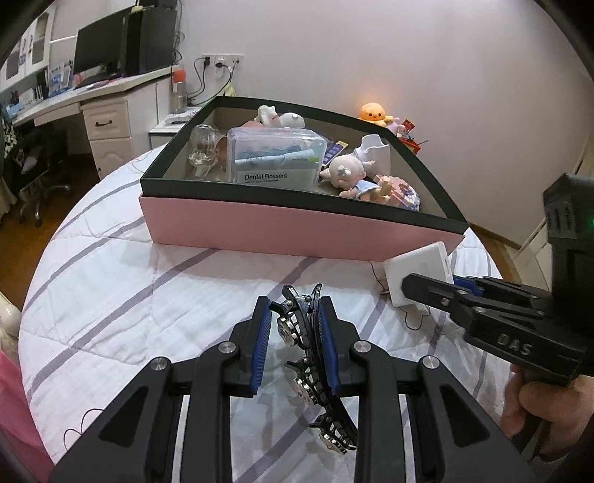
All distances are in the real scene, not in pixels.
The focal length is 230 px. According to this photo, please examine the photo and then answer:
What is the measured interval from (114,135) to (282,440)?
1.172 meters

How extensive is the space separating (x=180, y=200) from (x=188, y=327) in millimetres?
81

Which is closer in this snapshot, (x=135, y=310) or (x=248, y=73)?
(x=135, y=310)

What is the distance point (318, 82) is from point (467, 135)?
1.116m

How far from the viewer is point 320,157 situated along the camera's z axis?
207mm

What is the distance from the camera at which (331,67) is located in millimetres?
959

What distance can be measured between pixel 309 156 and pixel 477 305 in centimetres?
18.3

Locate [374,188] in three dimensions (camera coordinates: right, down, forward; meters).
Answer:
(0.083, -0.057, 0.215)

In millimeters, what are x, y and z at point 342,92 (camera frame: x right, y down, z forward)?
(286, -859, 1068)

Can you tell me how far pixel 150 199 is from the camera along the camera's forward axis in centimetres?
13.0

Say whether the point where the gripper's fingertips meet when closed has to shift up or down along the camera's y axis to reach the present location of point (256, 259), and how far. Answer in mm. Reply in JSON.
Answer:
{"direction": "up", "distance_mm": 24}

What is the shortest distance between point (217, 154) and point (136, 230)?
0.117 meters

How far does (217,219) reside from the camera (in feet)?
0.492

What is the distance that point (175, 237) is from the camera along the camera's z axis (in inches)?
6.26

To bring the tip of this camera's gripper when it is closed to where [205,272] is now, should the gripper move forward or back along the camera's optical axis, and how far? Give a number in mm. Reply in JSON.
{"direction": "forward", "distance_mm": 25}

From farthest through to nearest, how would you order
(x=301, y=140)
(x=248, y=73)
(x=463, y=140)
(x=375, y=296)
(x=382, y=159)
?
(x=463, y=140) > (x=248, y=73) > (x=382, y=159) > (x=301, y=140) > (x=375, y=296)

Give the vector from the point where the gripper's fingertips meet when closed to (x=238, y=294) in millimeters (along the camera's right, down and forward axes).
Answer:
(-36, -1, 20)

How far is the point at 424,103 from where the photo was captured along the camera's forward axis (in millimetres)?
1034

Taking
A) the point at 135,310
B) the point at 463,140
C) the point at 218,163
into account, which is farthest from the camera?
the point at 463,140

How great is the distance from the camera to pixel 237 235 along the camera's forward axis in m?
0.163

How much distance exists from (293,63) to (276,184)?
46.66 inches

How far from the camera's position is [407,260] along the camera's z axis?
154 millimetres

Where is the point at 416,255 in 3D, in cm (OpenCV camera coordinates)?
(9.1, 0.8, 14.9)

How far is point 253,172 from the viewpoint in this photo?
0.193 meters

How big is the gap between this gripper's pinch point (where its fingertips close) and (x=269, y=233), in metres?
0.056

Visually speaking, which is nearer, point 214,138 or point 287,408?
point 287,408

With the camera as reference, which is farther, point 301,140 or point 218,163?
point 218,163
